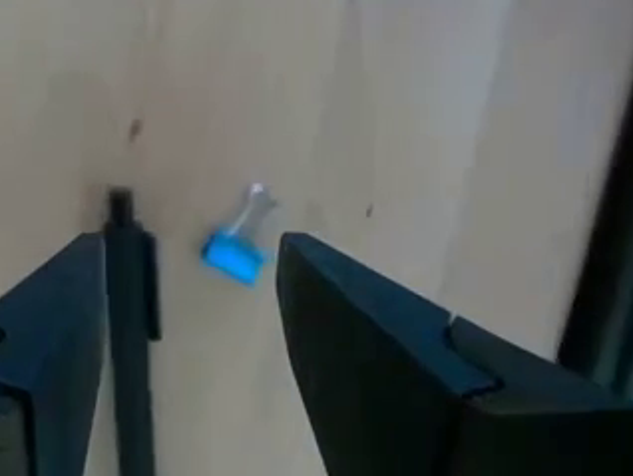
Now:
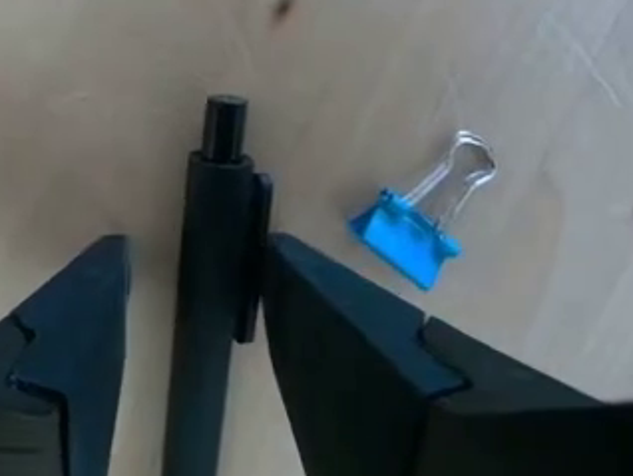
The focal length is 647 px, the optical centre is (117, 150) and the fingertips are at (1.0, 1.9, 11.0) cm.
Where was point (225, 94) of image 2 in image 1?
[117, 187]
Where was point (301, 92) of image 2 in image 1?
[154, 176]
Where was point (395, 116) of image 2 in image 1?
[213, 182]
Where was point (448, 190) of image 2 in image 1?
[254, 221]
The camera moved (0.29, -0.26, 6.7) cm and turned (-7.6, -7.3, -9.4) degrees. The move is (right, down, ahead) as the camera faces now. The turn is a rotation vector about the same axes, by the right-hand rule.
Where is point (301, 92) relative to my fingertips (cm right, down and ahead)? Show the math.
In image 1: (154, 176)
Lens distortion: small
With the camera's turn undone = (154, 176) rotated by (7.6, 7.3, 9.4) degrees = (240, 103)
Parallax in x = 240 - 301 = -61 px
Pixels from centre = 240 - 117 = 123 px
Depth = (focal length × move right - pixels from centre × move ahead) / parallax = (647 × 0.29 - 123 × 6.7) / (-61) = (187.63 - 824.1) / (-61) = -636.47 / (-61) = 10.4 cm
Right of the camera = (x - centre x) × depth / focal length = (301 - 117) × 10.4 / 647 = 3.0 cm
Down from the camera = (y - centre y) × depth / focal length = (92 - 150) × 10.4 / 647 = -0.9 cm
Offset = (right, down, depth) - fingertips = (3.0, -0.9, 10.4) - (1.0, 1.9, 11.0) = (2.0, -2.8, -0.6) cm
Would closing now pinch that exact spot? no
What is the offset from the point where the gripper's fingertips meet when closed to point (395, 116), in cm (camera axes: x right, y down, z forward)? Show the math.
In image 1: (213, 182)
Lens distortion: small
With the camera's turn undone = (213, 182) rotated by (7.6, 7.3, 9.4) degrees = (300, 119)
Parallax in x = 300 - 395 = -95 px
Pixels from centre = 300 - 117 = 183 px
Depth = (focal length × move right - pixels from centre × move ahead) / parallax = (647 × 0.29 - 183 × 6.7) / (-95) = (187.63 - 1226.1) / (-95) = -1038.47 / (-95) = 10.9 cm
Right of the camera = (x - centre x) × depth / focal length = (395 - 117) × 10.9 / 647 = 4.7 cm
Down from the camera = (y - centre y) × depth / focal length = (116 - 150) × 10.9 / 647 = -0.6 cm
Offset = (right, down, depth) - fingertips = (4.7, -0.6, 10.9) - (1.0, 1.9, 11.0) = (3.7, -2.5, -0.1) cm
Would closing now pinch that exact spot? no
